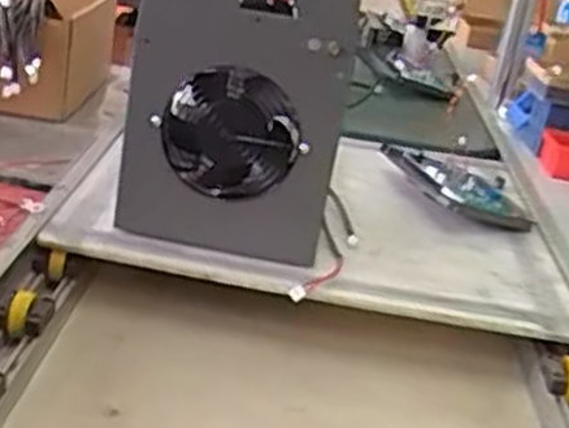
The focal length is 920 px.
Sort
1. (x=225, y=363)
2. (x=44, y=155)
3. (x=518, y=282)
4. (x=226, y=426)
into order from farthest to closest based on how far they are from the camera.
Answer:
(x=44, y=155)
(x=518, y=282)
(x=225, y=363)
(x=226, y=426)

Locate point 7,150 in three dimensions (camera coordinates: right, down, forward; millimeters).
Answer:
(-393, -90, 1276)

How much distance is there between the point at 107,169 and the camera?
1068 millimetres

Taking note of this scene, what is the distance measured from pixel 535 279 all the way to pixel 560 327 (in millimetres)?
135

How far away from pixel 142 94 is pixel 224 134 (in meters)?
0.10

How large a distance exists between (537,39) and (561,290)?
3.624 ft

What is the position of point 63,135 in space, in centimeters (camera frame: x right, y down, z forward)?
(-32.8, -11.6, 134.1)

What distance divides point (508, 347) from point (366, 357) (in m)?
0.16

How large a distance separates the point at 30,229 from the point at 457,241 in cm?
56.0

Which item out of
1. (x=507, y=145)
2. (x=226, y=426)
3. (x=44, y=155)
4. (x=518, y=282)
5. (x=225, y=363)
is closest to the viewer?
(x=226, y=426)

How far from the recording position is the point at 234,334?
1.06m

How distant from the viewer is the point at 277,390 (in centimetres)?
97.3

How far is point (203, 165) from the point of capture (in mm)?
1026

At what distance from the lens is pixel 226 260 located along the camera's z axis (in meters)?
1.04

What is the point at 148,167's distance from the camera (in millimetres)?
1046

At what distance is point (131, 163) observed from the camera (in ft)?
3.45

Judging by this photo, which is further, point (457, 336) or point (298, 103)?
point (457, 336)

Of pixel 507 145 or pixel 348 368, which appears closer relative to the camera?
pixel 348 368

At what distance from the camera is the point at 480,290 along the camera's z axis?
1.08 metres

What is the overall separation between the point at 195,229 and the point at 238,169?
99 millimetres

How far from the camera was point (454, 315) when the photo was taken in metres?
1.04

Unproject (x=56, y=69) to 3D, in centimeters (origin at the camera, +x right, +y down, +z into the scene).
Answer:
(-33.8, -21.4, 133.9)

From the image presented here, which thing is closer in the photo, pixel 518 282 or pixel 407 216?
pixel 518 282
